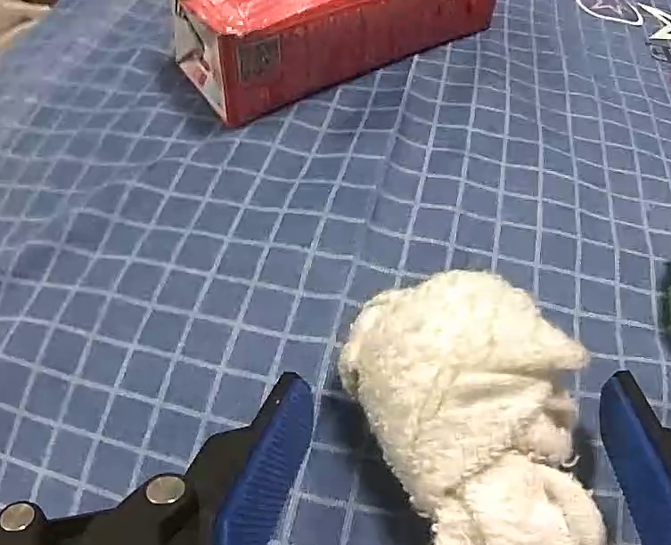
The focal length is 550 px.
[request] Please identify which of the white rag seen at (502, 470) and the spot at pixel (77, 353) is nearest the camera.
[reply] white rag seen at (502, 470)
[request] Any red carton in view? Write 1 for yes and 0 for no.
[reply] 1
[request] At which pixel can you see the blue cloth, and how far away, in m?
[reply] (118, 203), 0.165 meters
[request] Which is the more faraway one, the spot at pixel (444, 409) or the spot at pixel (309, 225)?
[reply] spot at pixel (309, 225)
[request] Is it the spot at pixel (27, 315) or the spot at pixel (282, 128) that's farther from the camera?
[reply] spot at pixel (282, 128)
